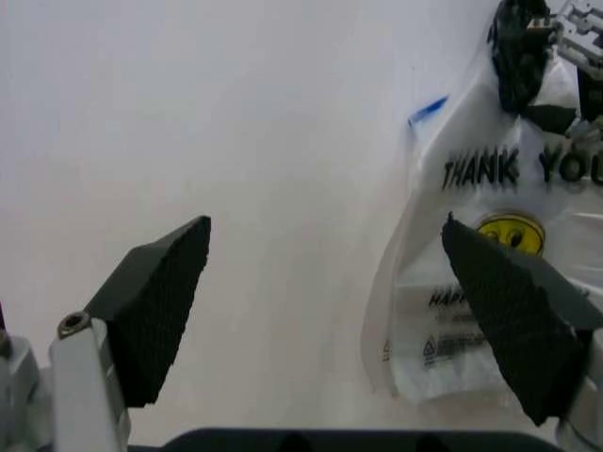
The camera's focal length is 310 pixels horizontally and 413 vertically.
<question>Check which of point x=285, y=382 and point x=246, y=69 is farther from the camera.</question>
<answer>Point x=285, y=382</answer>
<question>Estimate how far point x=335, y=351 lies from point x=246, y=155 in the physical scene. Use mm.</question>
<answer>275 mm</answer>
<question>What's the distance to point x=265, y=36 from the camera position in mm?</question>
<answer>414 mm</answer>
<question>Give the 3D distance separating point x=405, y=211 and point x=558, y=133. Use mm.</question>
<answer>226 mm</answer>
<question>Point x=246, y=155 is how far from the camera in mm?</question>
<answer>445 mm</answer>
<question>For this image, determine the depth of point x=558, y=133. Use mm.</question>
<answer>401 mm</answer>
<question>Which has the lower depth value, point x=335, y=351 or point x=405, y=211?</question>
<answer>Point x=405, y=211</answer>
<question>Checking: how far is point x=265, y=36 from point x=285, y=382 in mm?</question>
<answer>405 mm</answer>
